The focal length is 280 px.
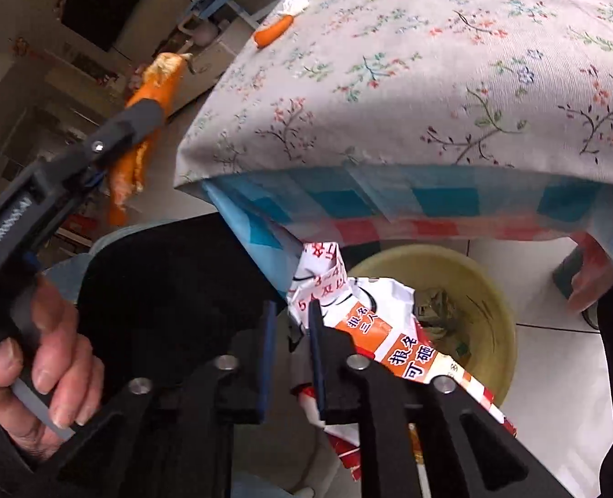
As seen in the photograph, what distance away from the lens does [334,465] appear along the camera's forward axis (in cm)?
41.9

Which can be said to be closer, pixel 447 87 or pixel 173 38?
pixel 447 87

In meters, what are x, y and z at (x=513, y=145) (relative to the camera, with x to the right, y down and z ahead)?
(0.101, -0.049, 0.101)

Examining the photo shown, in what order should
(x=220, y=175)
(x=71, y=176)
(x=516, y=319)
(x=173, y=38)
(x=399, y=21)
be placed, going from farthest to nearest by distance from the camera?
(x=173, y=38) → (x=516, y=319) → (x=220, y=175) → (x=399, y=21) → (x=71, y=176)

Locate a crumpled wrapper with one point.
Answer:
[388,341]

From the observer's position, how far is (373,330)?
12.2 centimetres

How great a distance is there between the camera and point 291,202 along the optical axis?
0.285 metres

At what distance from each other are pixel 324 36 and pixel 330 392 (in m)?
0.264

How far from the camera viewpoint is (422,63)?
4.63 inches

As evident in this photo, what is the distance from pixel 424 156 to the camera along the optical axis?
0.451 ft

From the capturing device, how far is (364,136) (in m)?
0.146

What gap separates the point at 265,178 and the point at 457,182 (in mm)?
153

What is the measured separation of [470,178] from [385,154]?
5.2 cm

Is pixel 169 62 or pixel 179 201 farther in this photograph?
pixel 179 201

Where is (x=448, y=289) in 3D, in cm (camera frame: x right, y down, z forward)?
(17.5, 5.0, 31.2)

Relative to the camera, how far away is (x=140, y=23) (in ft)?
4.492

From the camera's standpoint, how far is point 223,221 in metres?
0.351

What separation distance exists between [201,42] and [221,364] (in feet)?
5.978

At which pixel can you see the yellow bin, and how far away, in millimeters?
(474, 282), 237 millimeters
